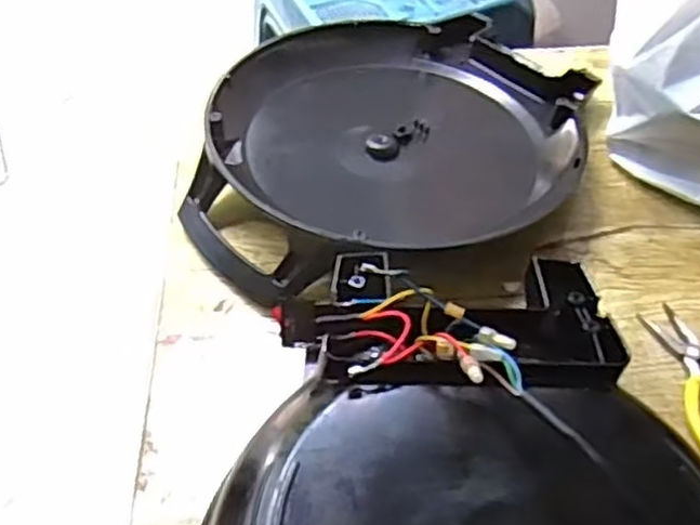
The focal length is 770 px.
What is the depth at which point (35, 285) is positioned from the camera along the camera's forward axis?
1.22m

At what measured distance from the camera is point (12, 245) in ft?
4.18

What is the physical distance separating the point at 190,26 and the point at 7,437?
1337 mm

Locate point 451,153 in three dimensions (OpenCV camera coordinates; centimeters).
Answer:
(9.0, -9.8, 69.4)

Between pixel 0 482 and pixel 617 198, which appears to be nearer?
pixel 617 198

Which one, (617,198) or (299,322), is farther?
(617,198)

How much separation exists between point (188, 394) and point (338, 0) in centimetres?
51.2

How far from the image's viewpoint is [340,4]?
86.0 cm

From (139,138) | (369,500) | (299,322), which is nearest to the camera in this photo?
(369,500)

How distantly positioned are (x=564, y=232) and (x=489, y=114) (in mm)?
144

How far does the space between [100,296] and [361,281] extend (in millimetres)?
809

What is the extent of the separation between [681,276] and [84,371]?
0.80 meters

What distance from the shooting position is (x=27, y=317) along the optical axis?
1169 millimetres

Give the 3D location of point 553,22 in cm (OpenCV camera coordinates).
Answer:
(26.3, -31.2, 101.7)

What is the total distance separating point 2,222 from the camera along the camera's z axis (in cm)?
130.2

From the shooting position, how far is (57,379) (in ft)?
3.52

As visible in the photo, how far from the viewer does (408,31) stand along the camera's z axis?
0.79m

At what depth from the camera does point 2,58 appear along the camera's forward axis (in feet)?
5.70

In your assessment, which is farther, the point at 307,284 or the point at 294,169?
the point at 294,169

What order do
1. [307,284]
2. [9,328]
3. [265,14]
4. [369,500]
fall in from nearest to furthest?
[369,500], [307,284], [265,14], [9,328]

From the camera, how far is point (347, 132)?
2.248 feet

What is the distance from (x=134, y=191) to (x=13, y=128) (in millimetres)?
318

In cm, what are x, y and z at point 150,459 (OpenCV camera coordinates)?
(-13.5, 13.3, 51.5)
